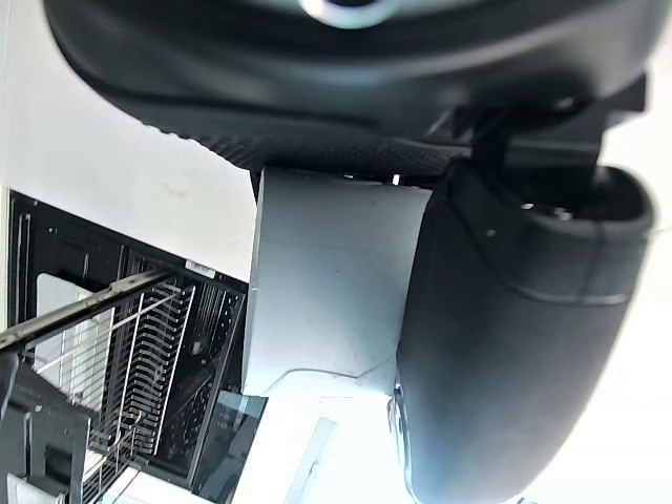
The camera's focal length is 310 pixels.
From the lens, the spot at pixel (59, 402) is about 31.7 cm away.
The vector from the spot at pixel (187, 406) to the spot at pixel (59, 402) has a length of 45.0 cm.
The spot at pixel (187, 406) lies at roughly 72.1 cm from the camera.
Measured in 3D, the distance from the spot at pixel (273, 246) to the spot at pixel (65, 253) is 82.1 cm.
